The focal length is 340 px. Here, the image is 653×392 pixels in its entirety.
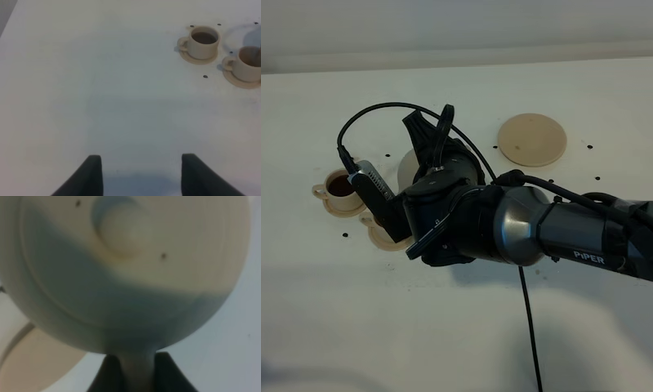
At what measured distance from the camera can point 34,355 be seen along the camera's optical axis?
298 millimetres

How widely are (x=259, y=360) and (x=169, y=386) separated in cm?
39.2

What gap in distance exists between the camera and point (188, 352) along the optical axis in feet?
1.602

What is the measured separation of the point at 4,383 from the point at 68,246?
0.644ft

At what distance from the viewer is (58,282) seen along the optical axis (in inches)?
5.85

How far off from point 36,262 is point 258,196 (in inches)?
15.93

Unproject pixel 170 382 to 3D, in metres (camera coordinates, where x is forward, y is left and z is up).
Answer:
(0.095, -0.011, -0.024)

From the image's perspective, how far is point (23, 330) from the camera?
0.272 m

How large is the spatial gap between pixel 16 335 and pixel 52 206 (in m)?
0.156

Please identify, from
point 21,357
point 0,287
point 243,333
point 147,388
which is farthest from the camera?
point 243,333

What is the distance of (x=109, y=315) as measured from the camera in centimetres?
15.1

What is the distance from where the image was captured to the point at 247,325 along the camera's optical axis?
0.457 metres

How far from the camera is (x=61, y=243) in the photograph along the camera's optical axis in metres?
0.145

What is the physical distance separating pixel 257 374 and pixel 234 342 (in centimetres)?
4.7

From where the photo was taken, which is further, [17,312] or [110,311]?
[17,312]

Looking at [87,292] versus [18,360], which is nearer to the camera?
[87,292]

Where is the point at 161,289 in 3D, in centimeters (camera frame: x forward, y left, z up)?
(15.1, -1.4, 0.2)

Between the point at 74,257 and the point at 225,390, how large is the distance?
0.379 m

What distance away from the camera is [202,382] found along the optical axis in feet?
1.564

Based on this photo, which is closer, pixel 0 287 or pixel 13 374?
pixel 0 287

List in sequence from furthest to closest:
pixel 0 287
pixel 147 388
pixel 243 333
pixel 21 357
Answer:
1. pixel 243 333
2. pixel 21 357
3. pixel 0 287
4. pixel 147 388

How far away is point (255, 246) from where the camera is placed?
1.520ft

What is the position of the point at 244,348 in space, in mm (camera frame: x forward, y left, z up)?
(457, -148, -71)
